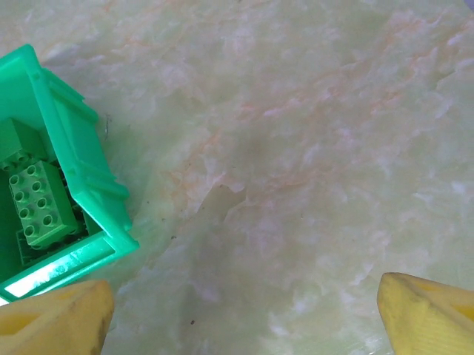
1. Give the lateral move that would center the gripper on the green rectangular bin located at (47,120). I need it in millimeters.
left: 143
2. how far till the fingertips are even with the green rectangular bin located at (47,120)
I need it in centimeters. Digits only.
14.0
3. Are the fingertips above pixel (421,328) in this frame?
yes
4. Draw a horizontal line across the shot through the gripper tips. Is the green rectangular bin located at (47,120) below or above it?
above
